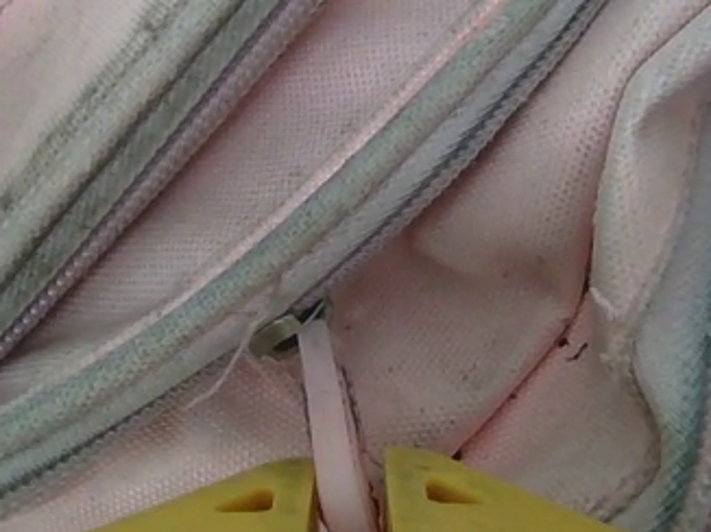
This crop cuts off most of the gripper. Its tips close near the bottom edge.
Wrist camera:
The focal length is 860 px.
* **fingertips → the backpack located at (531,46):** 6 cm
